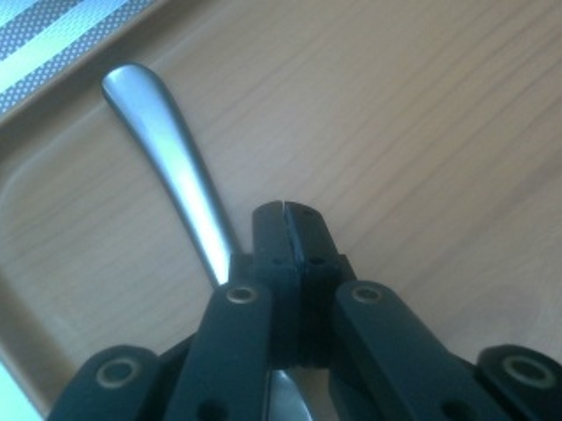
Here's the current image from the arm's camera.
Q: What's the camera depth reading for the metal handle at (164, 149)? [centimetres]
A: 11.5
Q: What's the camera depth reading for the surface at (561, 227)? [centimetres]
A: 12.6
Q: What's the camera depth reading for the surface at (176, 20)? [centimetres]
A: 12.6
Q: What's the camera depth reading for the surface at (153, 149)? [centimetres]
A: 11.5
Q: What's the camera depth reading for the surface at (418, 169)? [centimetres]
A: 12.6
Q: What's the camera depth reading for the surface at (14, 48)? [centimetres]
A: 12.6
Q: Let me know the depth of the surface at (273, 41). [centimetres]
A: 13.2
